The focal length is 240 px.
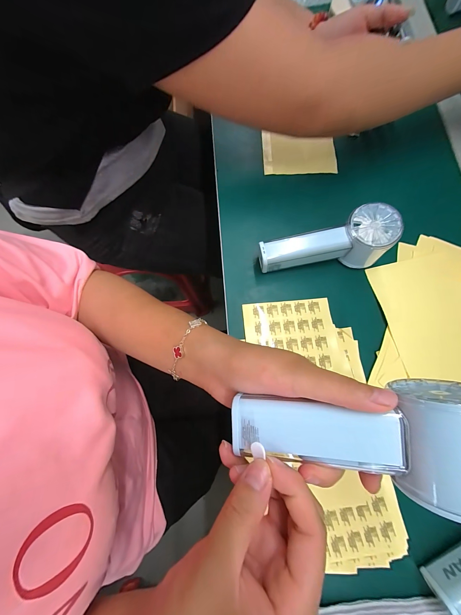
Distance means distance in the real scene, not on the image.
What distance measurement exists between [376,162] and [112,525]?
0.528 metres

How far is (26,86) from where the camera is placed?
28.1cm

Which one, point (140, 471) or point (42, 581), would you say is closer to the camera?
point (42, 581)

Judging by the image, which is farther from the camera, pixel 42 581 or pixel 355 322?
pixel 355 322

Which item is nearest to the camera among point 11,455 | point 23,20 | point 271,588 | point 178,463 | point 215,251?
point 271,588

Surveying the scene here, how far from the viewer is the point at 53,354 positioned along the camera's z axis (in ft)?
0.617

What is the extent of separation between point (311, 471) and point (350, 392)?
53 millimetres

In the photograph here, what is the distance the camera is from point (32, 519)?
0.151 m

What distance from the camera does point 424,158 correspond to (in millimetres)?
366

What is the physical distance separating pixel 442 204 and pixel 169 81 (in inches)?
16.76

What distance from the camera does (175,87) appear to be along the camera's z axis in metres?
0.248

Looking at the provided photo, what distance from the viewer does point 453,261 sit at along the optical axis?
0.306m

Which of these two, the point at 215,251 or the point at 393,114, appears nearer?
the point at 393,114

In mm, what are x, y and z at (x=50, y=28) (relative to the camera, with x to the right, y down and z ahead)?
(-176, -273, 238)

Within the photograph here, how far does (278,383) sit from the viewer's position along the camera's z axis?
157mm

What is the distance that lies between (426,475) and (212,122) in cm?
36.8

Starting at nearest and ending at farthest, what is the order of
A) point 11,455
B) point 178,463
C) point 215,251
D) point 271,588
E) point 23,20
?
point 271,588 → point 11,455 → point 23,20 → point 178,463 → point 215,251

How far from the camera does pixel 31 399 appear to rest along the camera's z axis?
17.3cm

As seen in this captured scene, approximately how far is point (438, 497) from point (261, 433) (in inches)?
3.66

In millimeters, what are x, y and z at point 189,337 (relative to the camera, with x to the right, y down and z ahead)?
(-33, 24, 195)

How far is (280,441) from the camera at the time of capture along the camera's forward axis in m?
0.154

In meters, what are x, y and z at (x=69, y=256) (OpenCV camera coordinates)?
(-0.181, -0.057, 0.273)

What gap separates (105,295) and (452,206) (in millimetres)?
517
